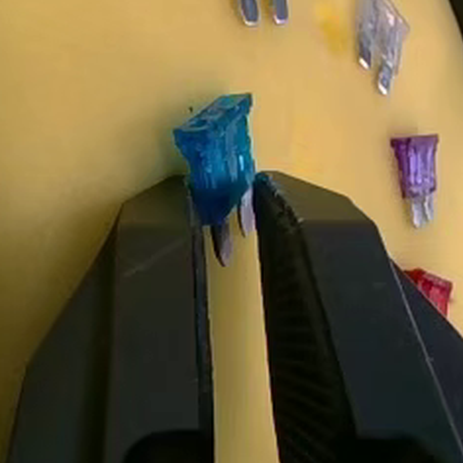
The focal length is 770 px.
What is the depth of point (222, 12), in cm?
11.3
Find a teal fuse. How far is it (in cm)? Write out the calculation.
Pixel: (214, 155)
Endpoints: (212, 103), (220, 264)
Apparent size = √((220 − 212)² + (264 − 103)²) = 161 px
Physical size ≈ 2.1 cm
Distance = focal length × physical size ÷ apparent size = 770 × 2.1 ÷ 161 = 10.0 cm
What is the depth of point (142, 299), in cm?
7.3
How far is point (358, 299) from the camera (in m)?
0.068
